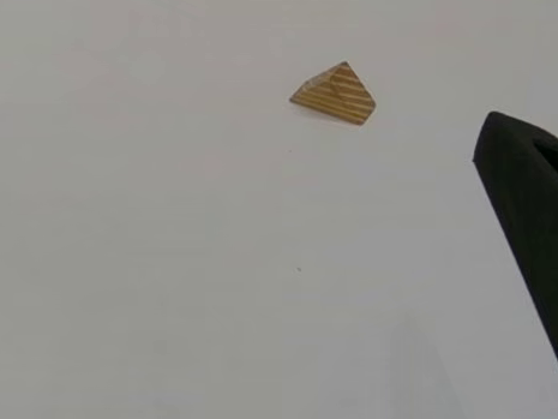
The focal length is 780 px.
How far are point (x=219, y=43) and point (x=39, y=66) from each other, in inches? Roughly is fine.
~5 inches
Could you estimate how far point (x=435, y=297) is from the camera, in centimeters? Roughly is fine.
It's roughly 39 centimeters from the lens.
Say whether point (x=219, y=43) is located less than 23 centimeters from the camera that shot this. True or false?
False.
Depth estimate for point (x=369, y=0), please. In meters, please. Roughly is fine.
Roughly 0.60 meters.
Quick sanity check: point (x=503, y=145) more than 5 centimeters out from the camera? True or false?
True.
